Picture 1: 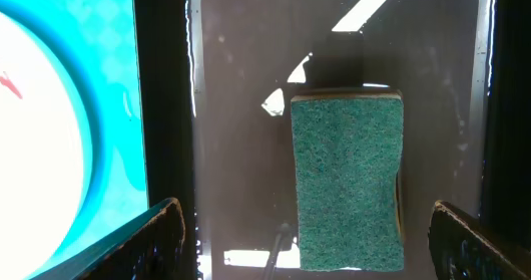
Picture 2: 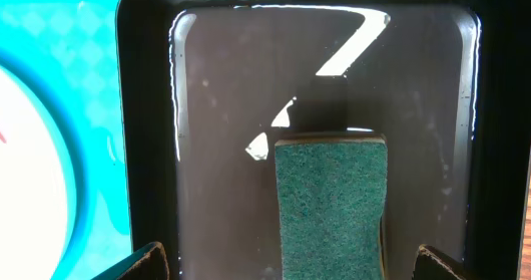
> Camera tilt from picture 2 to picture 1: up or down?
Down.
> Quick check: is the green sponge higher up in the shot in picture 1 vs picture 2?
Yes.
